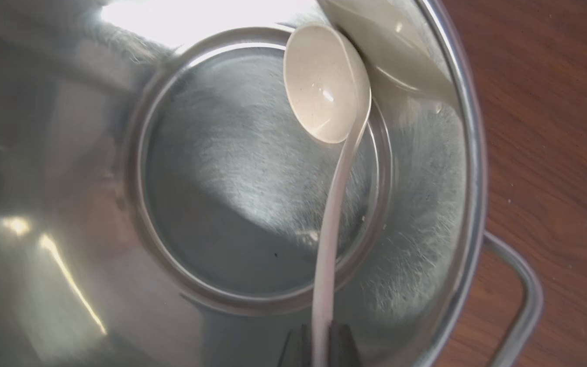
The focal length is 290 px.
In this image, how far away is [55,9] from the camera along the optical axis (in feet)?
0.542

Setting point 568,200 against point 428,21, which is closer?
point 428,21

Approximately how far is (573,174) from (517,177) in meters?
0.055

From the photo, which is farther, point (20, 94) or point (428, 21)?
point (20, 94)

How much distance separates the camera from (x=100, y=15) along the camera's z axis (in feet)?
0.599

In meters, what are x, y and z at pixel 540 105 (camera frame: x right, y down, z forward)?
(0.245, -0.072, 0.276)

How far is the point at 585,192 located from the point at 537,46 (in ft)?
0.472

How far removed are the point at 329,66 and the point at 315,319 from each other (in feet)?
0.489

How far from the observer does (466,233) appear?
12.7 centimetres

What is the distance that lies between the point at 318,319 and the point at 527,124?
307mm

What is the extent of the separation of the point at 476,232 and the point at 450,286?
0.086 feet

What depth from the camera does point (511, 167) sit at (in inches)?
11.08

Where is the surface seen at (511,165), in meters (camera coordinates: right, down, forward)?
(0.218, -0.016, 0.281)

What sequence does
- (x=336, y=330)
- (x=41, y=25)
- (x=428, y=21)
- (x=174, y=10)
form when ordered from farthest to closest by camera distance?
(x=174, y=10)
(x=41, y=25)
(x=428, y=21)
(x=336, y=330)

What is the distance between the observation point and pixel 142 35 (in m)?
0.209

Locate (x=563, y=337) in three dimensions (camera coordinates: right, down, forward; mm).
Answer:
(275, 146, 285)

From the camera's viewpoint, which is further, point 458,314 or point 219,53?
point 219,53

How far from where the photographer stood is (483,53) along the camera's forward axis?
0.914 ft

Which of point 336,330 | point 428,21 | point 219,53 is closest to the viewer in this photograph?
point 336,330

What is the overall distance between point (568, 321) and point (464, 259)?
275mm

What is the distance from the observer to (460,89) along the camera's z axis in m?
0.118

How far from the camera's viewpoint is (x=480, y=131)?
117 millimetres

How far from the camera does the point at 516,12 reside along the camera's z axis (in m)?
0.274
